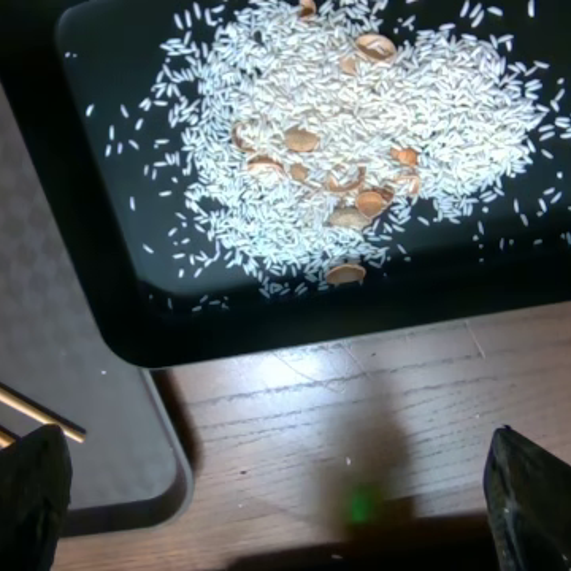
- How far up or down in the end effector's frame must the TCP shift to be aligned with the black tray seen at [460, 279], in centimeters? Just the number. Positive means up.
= -4
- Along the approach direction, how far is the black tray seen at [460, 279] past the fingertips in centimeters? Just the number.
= 17
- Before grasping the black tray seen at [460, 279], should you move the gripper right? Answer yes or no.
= yes
